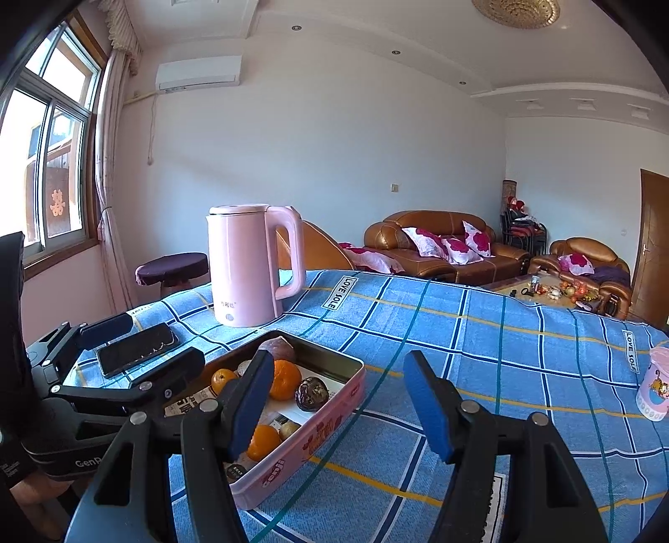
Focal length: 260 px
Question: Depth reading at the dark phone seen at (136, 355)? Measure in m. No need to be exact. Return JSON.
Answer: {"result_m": 0.3}

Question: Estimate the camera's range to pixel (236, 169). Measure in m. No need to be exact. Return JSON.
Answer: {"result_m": 2.0}

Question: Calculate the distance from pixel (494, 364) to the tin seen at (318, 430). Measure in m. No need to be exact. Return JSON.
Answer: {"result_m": 0.3}

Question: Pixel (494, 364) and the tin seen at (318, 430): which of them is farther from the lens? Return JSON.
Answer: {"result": "pixel (494, 364)"}

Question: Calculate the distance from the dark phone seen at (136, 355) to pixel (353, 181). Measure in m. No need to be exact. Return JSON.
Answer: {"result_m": 2.5}

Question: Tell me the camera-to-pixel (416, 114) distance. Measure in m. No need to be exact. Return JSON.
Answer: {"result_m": 2.5}

